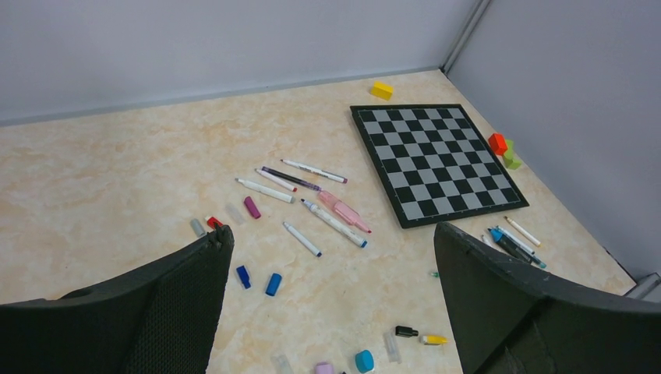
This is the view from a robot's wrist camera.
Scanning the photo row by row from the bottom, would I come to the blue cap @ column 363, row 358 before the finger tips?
yes
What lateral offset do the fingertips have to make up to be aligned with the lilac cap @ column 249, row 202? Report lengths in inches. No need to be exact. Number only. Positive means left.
+6
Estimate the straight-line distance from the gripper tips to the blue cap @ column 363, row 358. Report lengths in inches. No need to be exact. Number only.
15
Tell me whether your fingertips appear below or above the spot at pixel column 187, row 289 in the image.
above
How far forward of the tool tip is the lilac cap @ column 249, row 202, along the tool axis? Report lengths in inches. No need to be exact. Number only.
11
